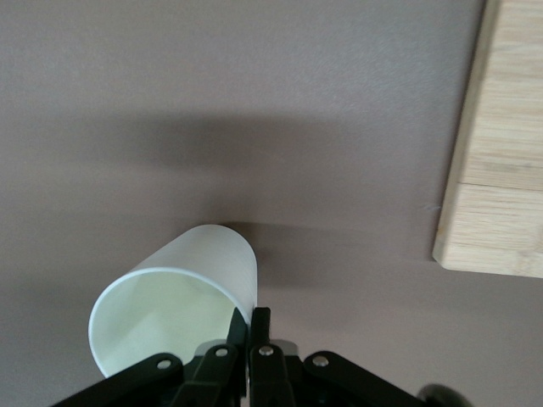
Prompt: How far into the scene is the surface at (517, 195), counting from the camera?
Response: 18.1 centimetres

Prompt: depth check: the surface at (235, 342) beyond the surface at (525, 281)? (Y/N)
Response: N

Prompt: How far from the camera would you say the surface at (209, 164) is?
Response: 20.2 centimetres

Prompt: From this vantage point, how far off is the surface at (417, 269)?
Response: 21.2 centimetres

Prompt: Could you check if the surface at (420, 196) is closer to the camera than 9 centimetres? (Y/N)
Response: N

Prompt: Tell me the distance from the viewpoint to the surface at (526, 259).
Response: 19.1 centimetres

